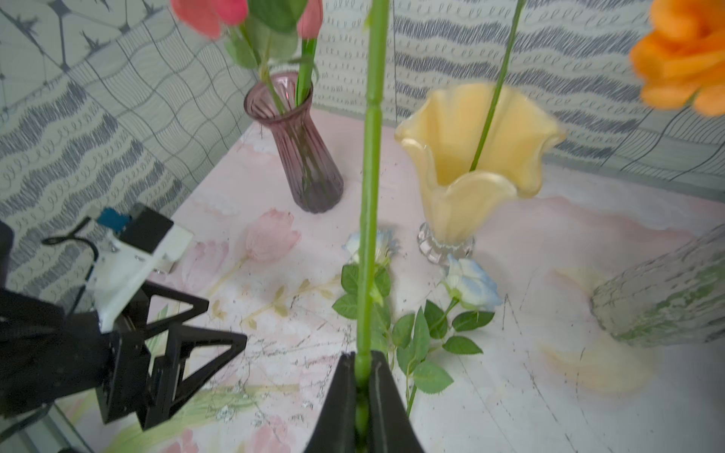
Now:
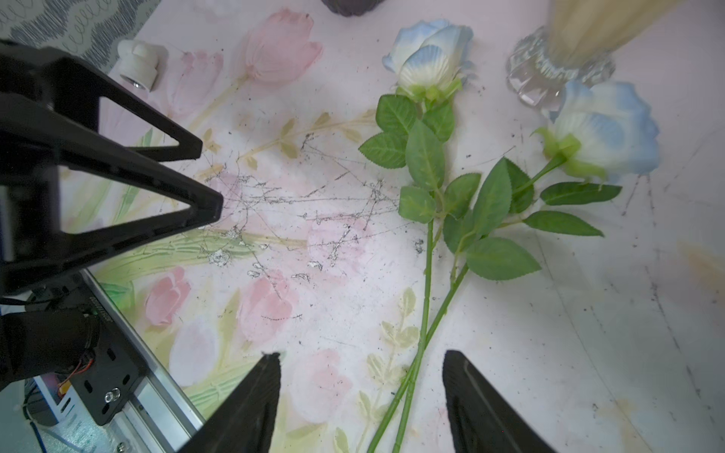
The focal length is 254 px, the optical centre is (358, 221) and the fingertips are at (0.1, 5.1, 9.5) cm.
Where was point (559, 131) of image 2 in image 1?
[450, 284]
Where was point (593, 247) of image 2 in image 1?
[490, 355]
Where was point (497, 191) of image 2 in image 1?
[421, 329]
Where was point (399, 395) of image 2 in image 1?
out of view
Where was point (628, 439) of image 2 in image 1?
out of view
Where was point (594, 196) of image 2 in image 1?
[478, 323]
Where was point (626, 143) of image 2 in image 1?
[482, 292]
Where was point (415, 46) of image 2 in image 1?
[359, 243]
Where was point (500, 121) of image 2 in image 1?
[420, 275]
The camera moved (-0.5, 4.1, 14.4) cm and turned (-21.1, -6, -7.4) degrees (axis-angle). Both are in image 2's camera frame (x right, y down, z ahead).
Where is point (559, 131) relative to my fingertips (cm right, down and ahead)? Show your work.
Same point in image 1: (450, 284)
Lens distortion: small
With the camera's turn undone = (450, 284) rotated by (21.1, 6, 7.4) degrees = (475, 203)
Shift in x = 475 - 559 = -84 px
Pixels from centre = 475 - 358 = 117 px
Depth = (focal length * move right - pixels from centre * move ahead) / shift = (254 * (-0.5) - 117 * 14.4) / (-84) = (-127 - 1684.8) / (-84) = -1811.8 / (-84) = 21.6 cm
Right of the camera ~ 17.2 cm
Down from the camera ~ -7.1 cm
Offset = (right, down, depth) - fingertips = (17.2, -7.1, 21.6) - (0.1, 5.1, 9.5) = (17.1, -12.2, 12.1) cm
Between the fingers? no
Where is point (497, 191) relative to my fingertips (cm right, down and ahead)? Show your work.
Same point in image 1: (421, 329)
Lens distortion: small
With the camera's turn undone = (421, 329) rotated by (21.1, 6, 7.4) degrees = (436, 240)
Shift in x = 436 - 497 = -61 px
Pixels from centre = 436 - 358 = 78 px
Depth = (focal length * move right - pixels from centre * move ahead) / shift = (254 * (-0.5) - 78 * 14.4) / (-61) = (-127 - 1123.2) / (-61) = -1250.2 / (-61) = 20.5 cm
Right of the camera ~ 11.2 cm
Down from the camera ~ -2.2 cm
Offset = (right, down, depth) - fingertips = (11.2, -2.2, 20.5) - (0.1, 5.1, 9.5) = (11.1, -7.3, 11.0) cm
Between the fingers? no
